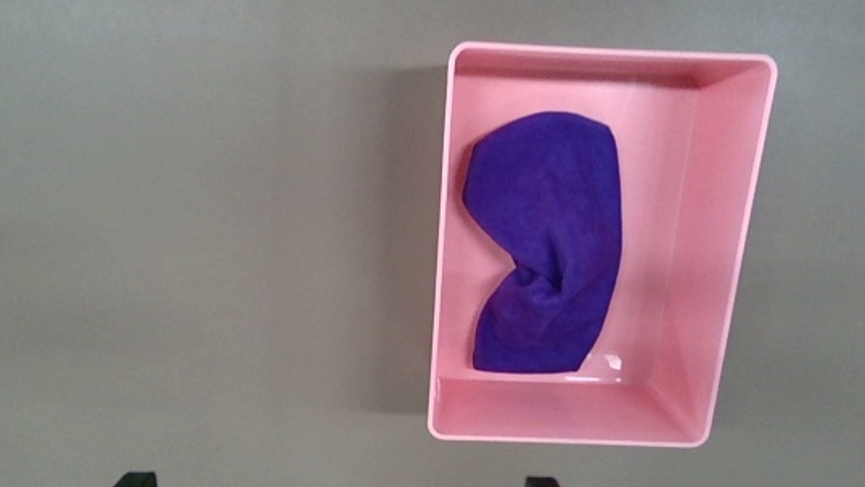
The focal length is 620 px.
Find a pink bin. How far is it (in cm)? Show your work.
Location: (685, 116)
Edges: (440, 238), (742, 255)
Span in pixels = √((742 - 440)² + (255 - 238)²) = 302 px
Real span ≈ 25.1 cm
Depth = focal length × real span / span in pixels = 620 × 25.1 / 302 = 51.5 cm
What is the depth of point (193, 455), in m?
0.651
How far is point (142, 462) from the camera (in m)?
0.654
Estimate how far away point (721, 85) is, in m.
0.518
